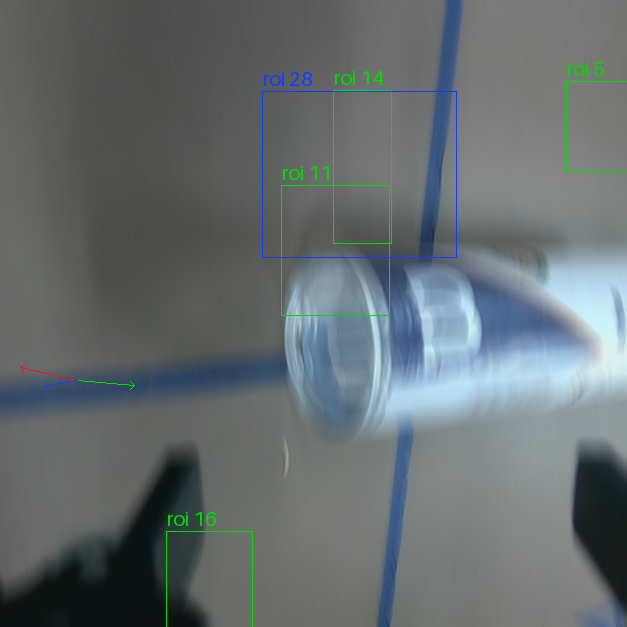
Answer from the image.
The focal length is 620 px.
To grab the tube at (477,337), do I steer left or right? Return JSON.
{"result": "right"}
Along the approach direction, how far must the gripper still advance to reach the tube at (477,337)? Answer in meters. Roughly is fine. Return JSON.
{"result_m": 0.09}
